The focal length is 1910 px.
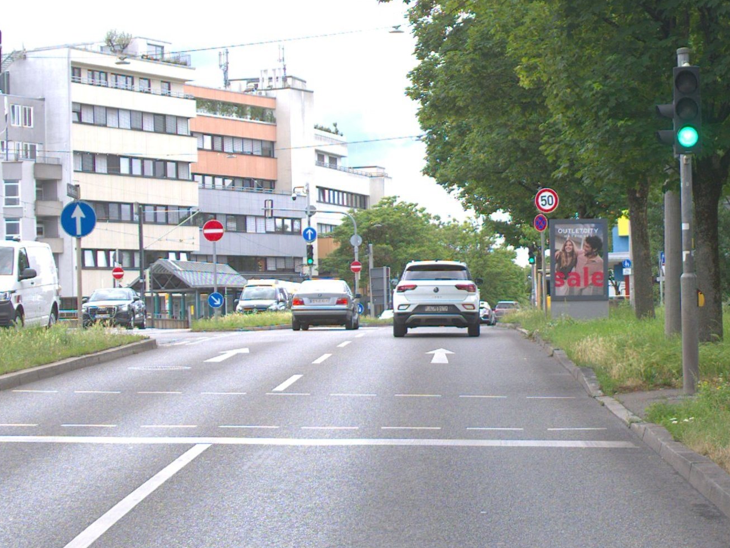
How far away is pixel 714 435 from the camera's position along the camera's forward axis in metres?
14.0

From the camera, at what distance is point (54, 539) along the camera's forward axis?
32.4 ft

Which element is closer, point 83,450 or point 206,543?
point 206,543

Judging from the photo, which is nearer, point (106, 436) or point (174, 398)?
point (106, 436)

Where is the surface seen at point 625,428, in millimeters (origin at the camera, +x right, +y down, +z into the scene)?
(2259, 1328, 16528)

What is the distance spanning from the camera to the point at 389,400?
19.9m

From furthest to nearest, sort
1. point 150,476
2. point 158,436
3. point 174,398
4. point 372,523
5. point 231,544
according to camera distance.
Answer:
point 174,398
point 158,436
point 150,476
point 372,523
point 231,544

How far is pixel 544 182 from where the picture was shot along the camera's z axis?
57684 millimetres

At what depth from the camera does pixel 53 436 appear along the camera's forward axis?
15798mm

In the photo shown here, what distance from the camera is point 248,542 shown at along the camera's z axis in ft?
32.4

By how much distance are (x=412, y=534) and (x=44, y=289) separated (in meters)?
26.4

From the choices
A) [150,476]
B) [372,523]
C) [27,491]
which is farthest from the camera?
[150,476]

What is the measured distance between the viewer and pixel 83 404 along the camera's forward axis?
18.9 meters

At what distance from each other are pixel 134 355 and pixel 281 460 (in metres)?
14.7

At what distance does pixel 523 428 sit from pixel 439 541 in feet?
22.0

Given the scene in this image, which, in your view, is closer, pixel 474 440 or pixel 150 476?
pixel 150 476

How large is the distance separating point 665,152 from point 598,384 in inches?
116

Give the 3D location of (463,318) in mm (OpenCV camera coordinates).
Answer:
(1951, 868, 37850)

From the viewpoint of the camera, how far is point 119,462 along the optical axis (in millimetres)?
13711

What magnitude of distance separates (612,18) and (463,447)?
9.62 meters

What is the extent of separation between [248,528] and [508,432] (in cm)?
595

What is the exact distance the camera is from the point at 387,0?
23.8 metres

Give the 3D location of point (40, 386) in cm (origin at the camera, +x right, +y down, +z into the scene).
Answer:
(-371, 128, 2189)
